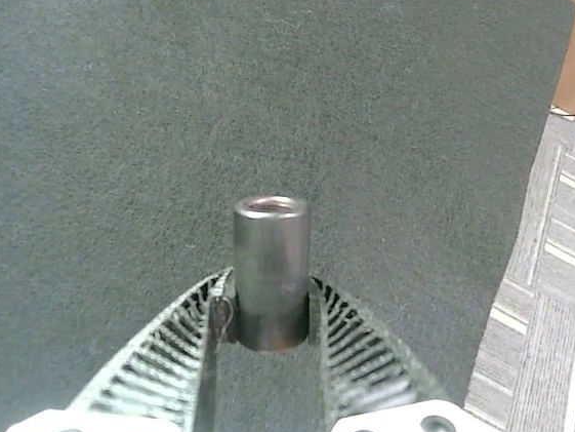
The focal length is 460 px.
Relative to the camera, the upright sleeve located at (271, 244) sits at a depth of 4.5 inches.
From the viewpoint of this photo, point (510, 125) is 10.5 inches away.
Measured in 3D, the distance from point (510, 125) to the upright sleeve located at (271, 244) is 8.2 inches.
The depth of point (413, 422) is 3.1 inches.
